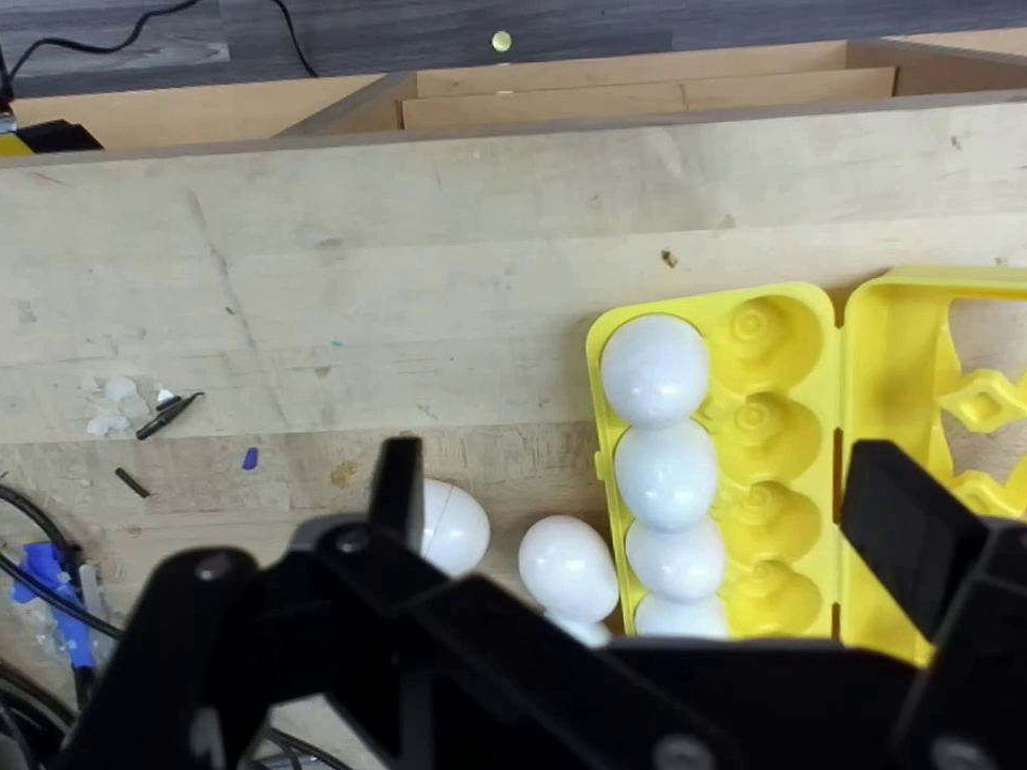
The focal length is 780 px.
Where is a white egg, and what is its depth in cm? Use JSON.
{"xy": [653, 362], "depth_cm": 31.1}
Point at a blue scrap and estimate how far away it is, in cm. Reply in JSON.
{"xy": [40, 563], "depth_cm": 42.6}
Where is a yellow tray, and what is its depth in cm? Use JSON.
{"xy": [814, 381], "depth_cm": 33.4}
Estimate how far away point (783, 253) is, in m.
0.342
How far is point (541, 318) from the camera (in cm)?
36.0
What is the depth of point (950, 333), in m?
0.334
